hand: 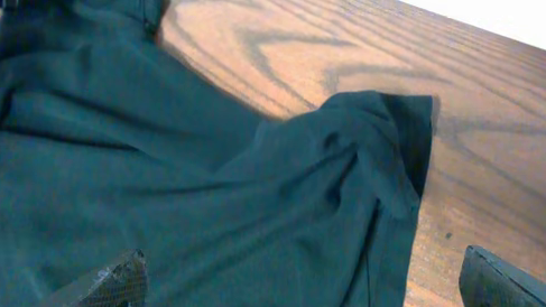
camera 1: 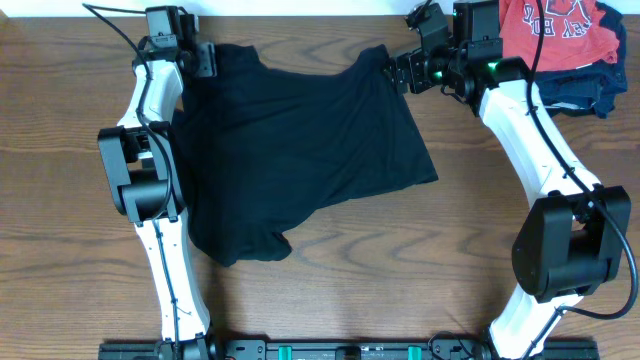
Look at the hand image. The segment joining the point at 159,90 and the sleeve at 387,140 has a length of 0.23 m.
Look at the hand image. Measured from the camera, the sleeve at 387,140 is 0.23 m away.
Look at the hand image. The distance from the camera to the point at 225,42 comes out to 0.36 m.
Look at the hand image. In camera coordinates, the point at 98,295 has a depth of 0.08 m.
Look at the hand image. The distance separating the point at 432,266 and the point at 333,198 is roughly 0.08 m.
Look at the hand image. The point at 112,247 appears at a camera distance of 0.31 m.
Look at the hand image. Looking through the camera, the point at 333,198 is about 0.28 m away.
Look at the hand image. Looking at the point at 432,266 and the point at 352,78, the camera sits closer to the point at 432,266.
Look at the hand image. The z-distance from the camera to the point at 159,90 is 0.36 m.
